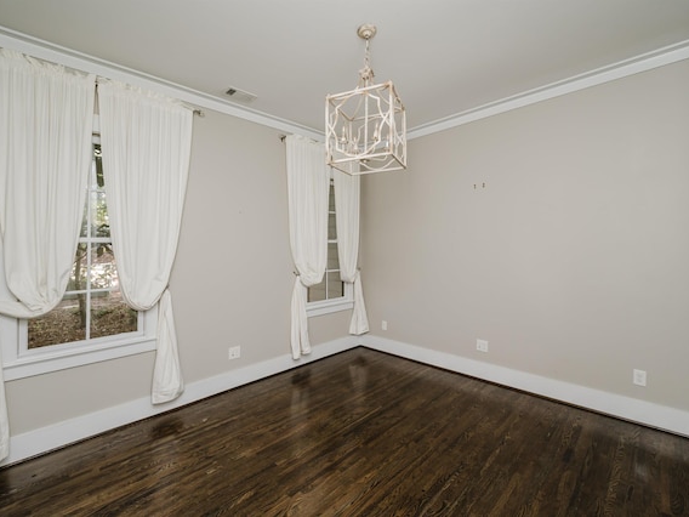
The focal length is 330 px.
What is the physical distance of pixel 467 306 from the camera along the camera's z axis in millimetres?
3568

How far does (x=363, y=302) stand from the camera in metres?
4.58

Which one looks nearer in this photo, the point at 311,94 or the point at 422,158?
the point at 311,94

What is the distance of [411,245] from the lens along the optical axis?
13.4ft

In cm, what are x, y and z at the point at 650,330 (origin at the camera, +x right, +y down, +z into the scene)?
(240, 56, 248)

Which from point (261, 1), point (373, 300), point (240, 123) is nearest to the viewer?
point (261, 1)

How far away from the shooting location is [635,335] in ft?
8.34

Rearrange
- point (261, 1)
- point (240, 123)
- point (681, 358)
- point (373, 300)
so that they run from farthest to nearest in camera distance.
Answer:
point (373, 300) → point (240, 123) → point (681, 358) → point (261, 1)

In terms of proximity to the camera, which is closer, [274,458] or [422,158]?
[274,458]

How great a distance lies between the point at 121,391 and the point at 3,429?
659 millimetres

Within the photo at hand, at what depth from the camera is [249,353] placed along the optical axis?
3483 mm

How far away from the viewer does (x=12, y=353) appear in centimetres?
225

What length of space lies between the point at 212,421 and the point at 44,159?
7.52 ft

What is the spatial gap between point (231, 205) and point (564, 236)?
3.18 metres

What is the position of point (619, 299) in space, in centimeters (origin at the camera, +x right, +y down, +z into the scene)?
(226, 33, 261)

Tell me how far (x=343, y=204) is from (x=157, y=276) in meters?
2.33

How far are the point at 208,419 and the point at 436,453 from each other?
1.86 metres

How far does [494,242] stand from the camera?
3.34 meters

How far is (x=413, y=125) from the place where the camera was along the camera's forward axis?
3.89 meters

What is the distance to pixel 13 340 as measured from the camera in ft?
7.42

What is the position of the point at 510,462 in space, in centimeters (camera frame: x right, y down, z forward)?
(110, 135, 212)

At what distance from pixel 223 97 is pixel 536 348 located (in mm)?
3850

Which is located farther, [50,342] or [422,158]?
[422,158]
